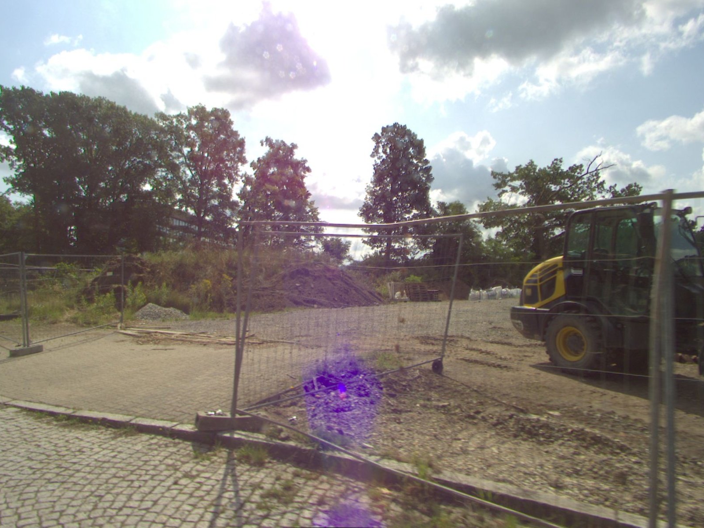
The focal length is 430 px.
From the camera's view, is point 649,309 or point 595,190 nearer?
point 649,309

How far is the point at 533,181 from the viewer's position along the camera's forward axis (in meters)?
67.1

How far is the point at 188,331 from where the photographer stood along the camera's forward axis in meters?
10.5

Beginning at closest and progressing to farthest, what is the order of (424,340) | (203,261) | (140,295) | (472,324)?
(424,340) → (472,324) → (140,295) → (203,261)

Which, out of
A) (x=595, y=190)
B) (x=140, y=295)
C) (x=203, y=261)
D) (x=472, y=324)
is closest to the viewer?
(x=472, y=324)

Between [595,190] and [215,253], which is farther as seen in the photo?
[595,190]

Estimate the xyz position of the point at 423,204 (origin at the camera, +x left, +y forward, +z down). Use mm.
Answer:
(-9054, 56102, -7251)

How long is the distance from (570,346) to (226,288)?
14.1 metres

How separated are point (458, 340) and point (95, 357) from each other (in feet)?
24.5

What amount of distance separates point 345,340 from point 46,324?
9.63m

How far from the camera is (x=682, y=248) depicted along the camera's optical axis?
228 cm

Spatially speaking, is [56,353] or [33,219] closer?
[56,353]

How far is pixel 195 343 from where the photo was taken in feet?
29.8

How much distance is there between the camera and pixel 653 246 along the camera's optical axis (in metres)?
6.05

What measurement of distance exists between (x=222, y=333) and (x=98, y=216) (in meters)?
57.0

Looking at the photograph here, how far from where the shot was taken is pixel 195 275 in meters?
18.9

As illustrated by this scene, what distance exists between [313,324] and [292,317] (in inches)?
98.0

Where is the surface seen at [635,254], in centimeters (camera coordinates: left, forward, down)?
(-155, 247, -5)

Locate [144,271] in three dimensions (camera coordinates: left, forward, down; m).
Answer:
(9.02, 18.25, 0.29)

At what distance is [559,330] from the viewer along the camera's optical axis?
7.04 meters

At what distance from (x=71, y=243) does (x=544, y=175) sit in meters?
69.5

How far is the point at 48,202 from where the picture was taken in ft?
217

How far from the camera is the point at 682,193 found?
7.48 feet
